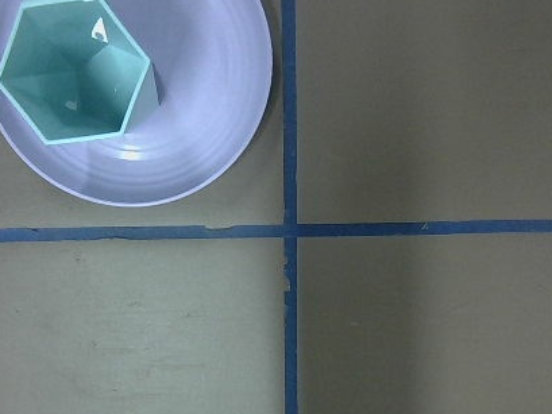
Give me the depth of the cup. Measure in millimeters. around 458 mm
